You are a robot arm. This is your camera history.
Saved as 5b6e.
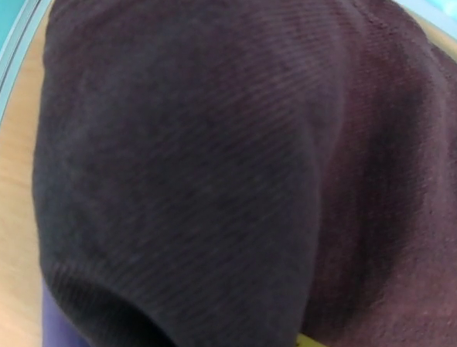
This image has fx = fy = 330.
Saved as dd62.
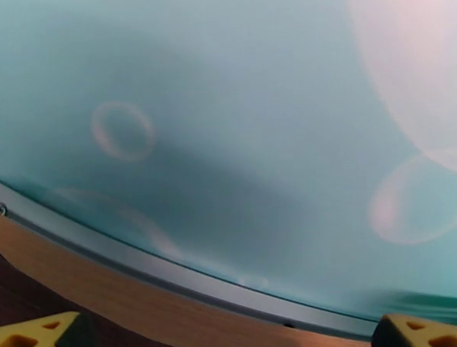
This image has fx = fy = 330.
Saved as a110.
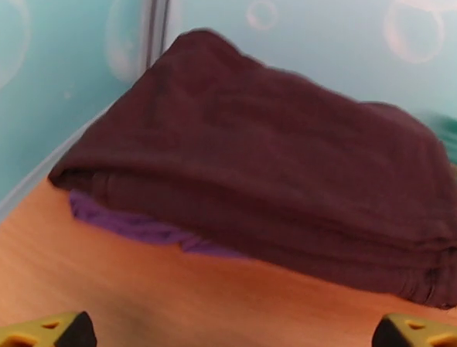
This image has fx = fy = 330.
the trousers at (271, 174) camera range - 209 mm
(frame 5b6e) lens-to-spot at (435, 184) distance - 123 mm
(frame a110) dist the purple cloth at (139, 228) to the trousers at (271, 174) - 100 mm
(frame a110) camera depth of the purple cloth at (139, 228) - 224 mm
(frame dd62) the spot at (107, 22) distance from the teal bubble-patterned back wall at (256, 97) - 104 mm
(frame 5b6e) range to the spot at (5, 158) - 145 mm
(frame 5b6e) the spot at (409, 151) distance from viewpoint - 124 mm
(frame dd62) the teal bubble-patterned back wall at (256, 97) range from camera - 196 mm
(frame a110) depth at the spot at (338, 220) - 192 mm
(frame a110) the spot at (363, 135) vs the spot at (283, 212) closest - The spot at (283, 212)
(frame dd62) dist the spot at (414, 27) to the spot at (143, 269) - 287 mm
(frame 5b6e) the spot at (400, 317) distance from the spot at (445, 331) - 42 mm
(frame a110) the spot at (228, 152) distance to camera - 222 mm
